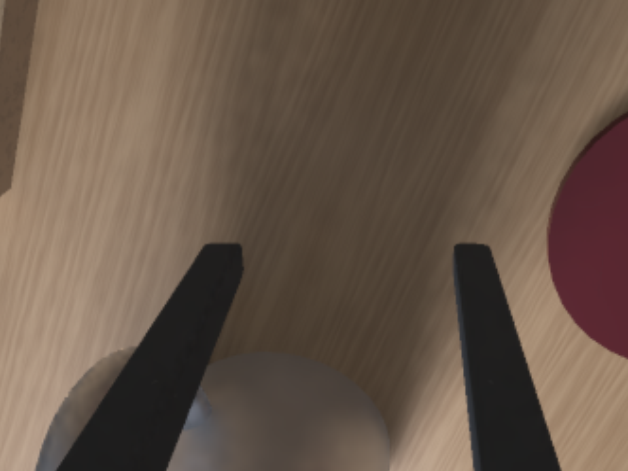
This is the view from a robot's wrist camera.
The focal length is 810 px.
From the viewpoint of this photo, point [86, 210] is 0.24 m away.
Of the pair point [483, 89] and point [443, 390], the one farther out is point [443, 390].
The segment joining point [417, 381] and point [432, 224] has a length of 0.05 m.
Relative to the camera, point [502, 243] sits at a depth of 0.23 m.
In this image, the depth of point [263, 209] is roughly 0.23 m.
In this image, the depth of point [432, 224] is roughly 0.23 m.
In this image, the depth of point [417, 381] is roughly 0.25 m.
